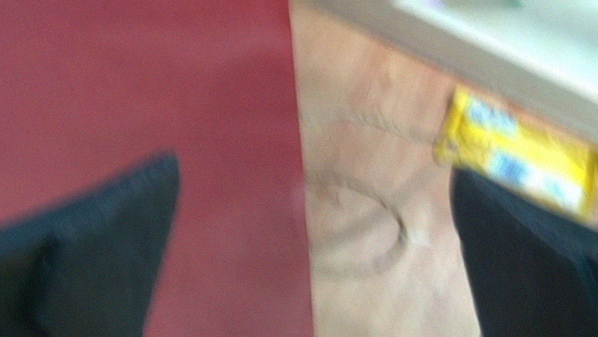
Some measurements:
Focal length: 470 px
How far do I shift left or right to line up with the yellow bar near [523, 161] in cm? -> right: 16.5
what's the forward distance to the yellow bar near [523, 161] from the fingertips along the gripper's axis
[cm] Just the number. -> 13.1
